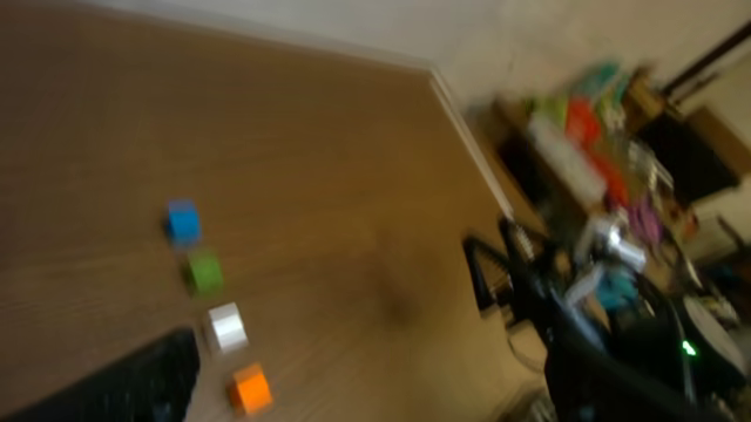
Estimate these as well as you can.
<question>Give me the width of the blue cube at (x=183, y=215), please. Report lengths in inches.</question>
<answer>1.2 inches</answer>
<question>distance from camera to the orange cube at (x=251, y=399)? Report lengths in inches.</question>
<answer>13.7 inches</answer>
<question>What's the camera depth reading for the blue cube at (x=183, y=215)? Report lengths in inches.</question>
<answer>16.7 inches</answer>
